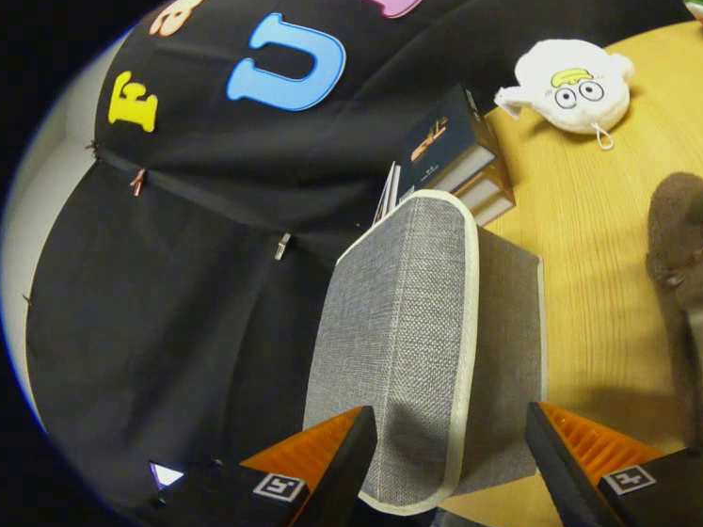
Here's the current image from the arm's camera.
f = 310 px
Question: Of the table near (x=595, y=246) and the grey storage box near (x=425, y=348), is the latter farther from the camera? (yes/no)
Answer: No

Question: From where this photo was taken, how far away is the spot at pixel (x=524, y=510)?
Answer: 0.193 m

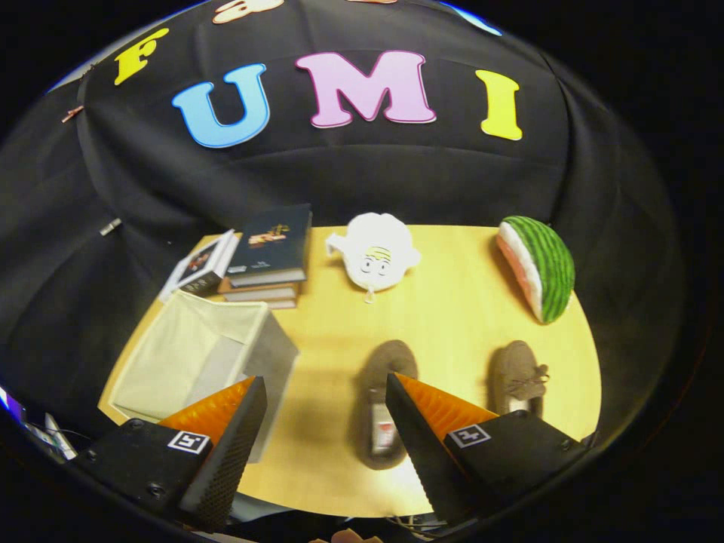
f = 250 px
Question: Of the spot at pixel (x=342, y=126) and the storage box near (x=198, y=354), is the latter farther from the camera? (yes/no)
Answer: No

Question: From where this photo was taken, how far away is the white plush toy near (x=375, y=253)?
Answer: 0.489 m

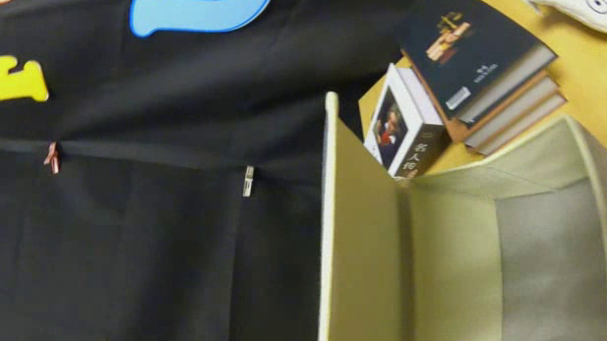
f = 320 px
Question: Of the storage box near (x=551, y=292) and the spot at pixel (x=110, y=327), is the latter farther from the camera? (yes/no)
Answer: Yes

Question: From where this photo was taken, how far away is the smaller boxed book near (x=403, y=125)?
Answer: 0.517 m

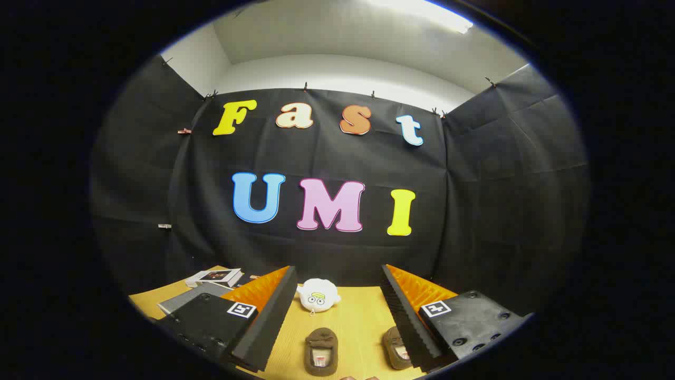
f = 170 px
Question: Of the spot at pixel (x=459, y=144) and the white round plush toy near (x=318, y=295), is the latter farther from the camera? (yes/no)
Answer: No

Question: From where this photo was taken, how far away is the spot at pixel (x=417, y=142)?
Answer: 1.140 m

